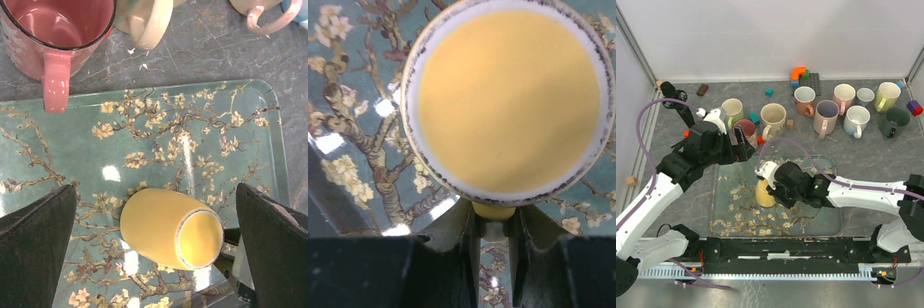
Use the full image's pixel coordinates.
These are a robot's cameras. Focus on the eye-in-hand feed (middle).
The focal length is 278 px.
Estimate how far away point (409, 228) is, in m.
0.206
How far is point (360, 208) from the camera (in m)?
0.206
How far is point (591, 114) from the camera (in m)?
0.072
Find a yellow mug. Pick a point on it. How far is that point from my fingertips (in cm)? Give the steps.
Where the fingertips would meet: pixel (495, 186), depth ≈ 15.0 cm
Yellow mug: pixel (511, 102), depth ≈ 7.1 cm
Ahead = object depth - fingertip depth = 7.1 - 15.0 = -7.9 cm
Right of the fingertips ≈ 0.5 cm
Down from the fingertips ≈ -3.0 cm
Total distance = √(ahead² + right² + down²) = √((-7.9)² + 0.5² + (-3.0)²) = 8.5 cm
